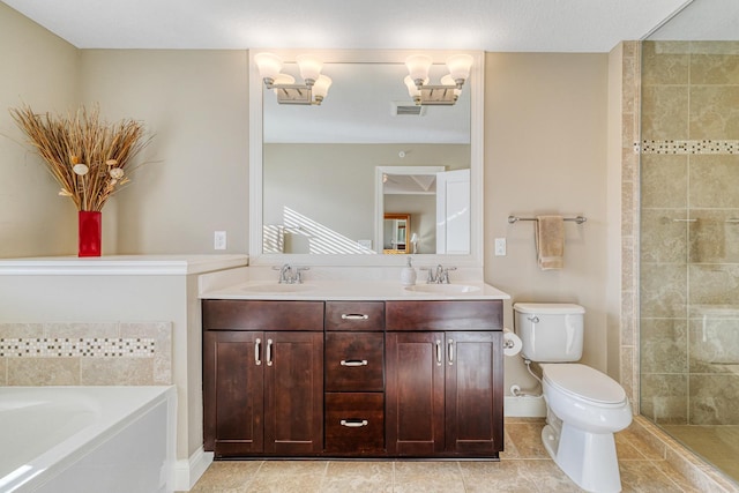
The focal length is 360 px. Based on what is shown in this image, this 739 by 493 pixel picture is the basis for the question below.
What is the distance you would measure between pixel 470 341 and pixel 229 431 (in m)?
1.27

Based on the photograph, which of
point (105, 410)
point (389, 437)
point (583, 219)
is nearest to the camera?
point (105, 410)

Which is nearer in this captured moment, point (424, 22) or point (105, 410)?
point (105, 410)

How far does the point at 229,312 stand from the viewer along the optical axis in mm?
1797

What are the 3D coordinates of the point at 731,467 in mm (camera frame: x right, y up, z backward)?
(1624, -990, -1624)

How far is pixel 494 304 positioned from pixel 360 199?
1036 mm

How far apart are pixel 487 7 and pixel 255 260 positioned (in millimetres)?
1947

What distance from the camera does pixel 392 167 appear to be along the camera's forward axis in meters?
2.29

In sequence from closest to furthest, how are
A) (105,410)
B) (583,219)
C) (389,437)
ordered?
(105,410)
(389,437)
(583,219)

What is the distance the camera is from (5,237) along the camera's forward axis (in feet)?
6.19

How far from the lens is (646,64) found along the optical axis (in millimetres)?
2174

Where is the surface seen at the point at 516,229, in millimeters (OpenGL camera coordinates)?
(945, 111, -2322)

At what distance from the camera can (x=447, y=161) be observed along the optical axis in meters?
2.29

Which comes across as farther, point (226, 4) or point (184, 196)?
point (184, 196)

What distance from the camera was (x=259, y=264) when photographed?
2334 mm

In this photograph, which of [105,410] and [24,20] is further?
[24,20]

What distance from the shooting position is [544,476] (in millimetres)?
1742

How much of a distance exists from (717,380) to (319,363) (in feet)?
6.68

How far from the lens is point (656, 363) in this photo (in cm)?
210

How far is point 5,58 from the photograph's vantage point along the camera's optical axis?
1.88 metres

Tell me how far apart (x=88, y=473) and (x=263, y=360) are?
0.76m

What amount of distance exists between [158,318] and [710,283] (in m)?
2.77

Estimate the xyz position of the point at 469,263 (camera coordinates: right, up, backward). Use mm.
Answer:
(637, -110, -2307)
